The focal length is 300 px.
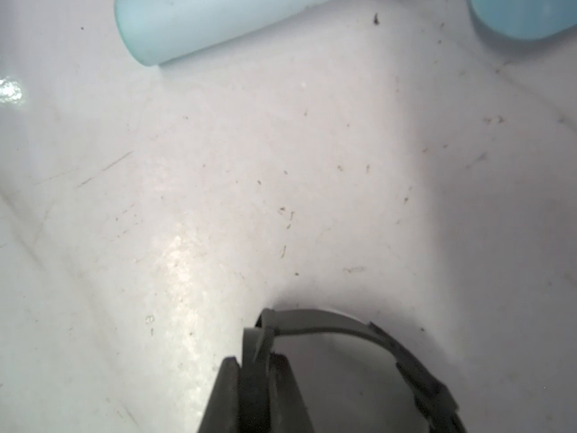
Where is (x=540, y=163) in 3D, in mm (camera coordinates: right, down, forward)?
(85, -17, 114)

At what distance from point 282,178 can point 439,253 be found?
6.1 centimetres

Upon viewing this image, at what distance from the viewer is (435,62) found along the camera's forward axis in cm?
11.6

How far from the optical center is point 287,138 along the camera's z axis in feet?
0.384

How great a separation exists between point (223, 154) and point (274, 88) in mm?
32

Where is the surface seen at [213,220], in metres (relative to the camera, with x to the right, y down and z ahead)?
(-0.031, 0.001, 0.117)

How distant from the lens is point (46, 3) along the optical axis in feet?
0.405

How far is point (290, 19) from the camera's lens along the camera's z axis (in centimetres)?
11.8

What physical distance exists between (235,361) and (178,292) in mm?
40

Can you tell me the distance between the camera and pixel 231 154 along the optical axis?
0.387 feet

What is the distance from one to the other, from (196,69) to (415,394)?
0.458 feet

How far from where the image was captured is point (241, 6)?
0.097m

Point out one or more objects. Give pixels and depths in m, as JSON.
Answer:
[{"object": "watch", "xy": [407, 358], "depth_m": 0.113}]

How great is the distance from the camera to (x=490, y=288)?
11.3cm

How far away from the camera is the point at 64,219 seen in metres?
0.120
